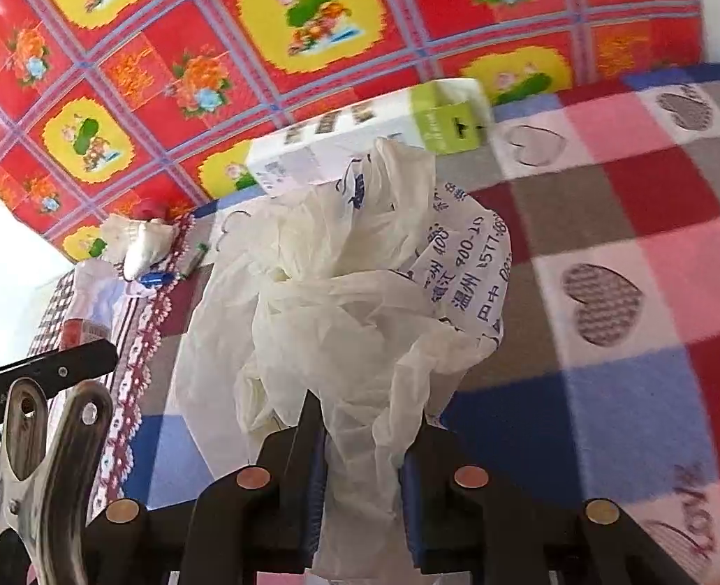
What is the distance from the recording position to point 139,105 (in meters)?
0.37

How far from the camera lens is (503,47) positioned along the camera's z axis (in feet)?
1.04

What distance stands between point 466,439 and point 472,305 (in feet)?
0.41

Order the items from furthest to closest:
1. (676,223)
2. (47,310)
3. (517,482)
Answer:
(47,310) → (676,223) → (517,482)

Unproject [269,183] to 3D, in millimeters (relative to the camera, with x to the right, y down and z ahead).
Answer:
(-88, -106, 406)

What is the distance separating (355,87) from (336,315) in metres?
0.32

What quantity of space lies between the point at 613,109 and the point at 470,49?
0.14 metres

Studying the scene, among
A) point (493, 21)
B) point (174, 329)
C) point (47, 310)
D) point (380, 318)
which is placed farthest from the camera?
point (47, 310)

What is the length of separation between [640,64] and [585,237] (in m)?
0.23

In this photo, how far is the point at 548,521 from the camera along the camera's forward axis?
0.07 m

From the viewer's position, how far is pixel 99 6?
0.27 meters

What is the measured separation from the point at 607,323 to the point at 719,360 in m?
0.07

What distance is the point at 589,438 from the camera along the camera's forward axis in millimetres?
184

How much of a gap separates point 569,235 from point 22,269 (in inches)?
32.15

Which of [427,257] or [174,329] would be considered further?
[174,329]

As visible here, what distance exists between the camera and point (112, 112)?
0.37 meters

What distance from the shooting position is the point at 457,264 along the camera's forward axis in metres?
0.12

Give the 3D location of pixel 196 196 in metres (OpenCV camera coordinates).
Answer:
(-0.193, -0.113, 0.474)

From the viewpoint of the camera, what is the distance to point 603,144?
282mm

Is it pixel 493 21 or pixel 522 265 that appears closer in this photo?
pixel 522 265

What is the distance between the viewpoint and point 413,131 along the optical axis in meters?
0.34

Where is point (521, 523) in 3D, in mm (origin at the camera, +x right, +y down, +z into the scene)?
(28, 41, 64)

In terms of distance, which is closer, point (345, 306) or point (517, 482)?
point (345, 306)
